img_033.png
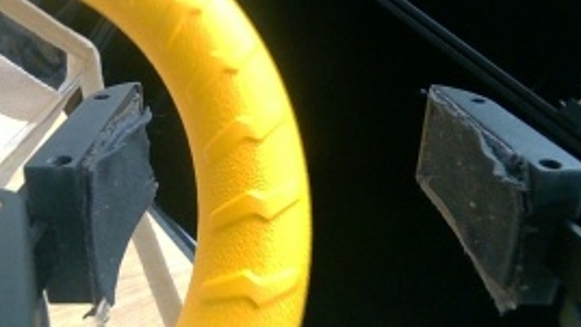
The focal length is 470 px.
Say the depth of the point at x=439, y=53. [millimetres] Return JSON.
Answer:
{"result_mm": 1029}
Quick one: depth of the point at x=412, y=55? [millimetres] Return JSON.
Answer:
{"result_mm": 1056}
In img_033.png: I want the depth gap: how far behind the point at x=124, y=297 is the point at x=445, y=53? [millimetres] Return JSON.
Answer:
{"result_mm": 645}
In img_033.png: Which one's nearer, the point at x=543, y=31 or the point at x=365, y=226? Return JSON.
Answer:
{"result": "point at x=543, y=31"}
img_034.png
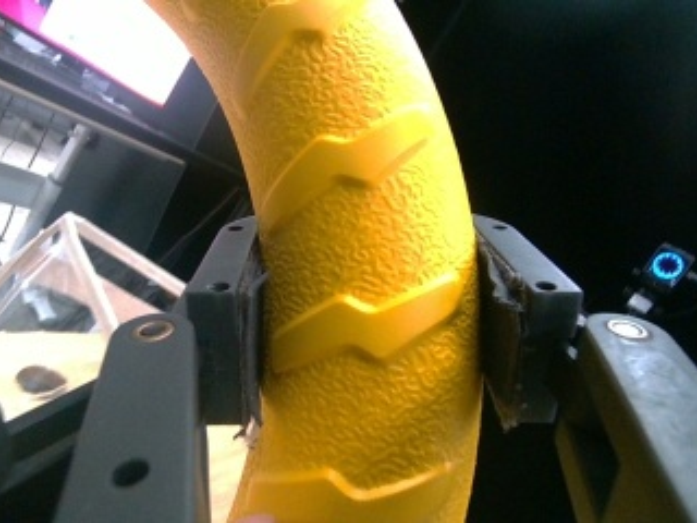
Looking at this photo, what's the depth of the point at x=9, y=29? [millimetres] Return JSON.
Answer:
{"result_mm": 1408}
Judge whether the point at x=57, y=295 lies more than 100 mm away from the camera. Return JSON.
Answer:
{"result": true}
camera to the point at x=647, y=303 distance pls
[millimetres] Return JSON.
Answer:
{"result_mm": 1068}
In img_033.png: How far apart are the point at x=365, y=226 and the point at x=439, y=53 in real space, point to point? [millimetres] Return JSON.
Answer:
{"result_mm": 426}
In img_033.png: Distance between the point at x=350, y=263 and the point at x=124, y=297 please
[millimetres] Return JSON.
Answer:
{"result_mm": 831}
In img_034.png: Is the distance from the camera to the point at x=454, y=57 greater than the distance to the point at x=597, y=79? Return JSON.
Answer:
{"result": true}
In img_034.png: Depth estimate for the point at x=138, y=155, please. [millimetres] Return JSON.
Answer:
{"result_mm": 1828}
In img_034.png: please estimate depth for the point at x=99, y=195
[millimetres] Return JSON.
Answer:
{"result_mm": 1928}
